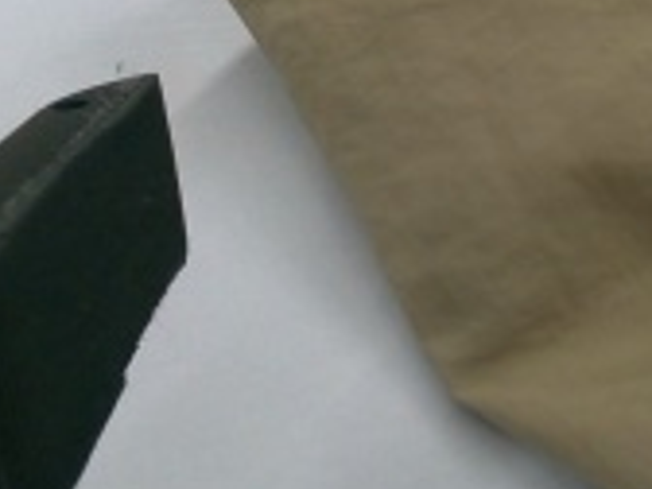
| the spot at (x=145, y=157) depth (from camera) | 98 mm |
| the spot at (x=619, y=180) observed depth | 146 mm |
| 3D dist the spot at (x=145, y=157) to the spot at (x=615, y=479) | 98 mm |
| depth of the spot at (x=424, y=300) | 164 mm |
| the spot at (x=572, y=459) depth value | 149 mm |
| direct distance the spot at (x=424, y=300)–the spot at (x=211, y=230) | 55 mm |
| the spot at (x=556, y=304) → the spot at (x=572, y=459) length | 28 mm |
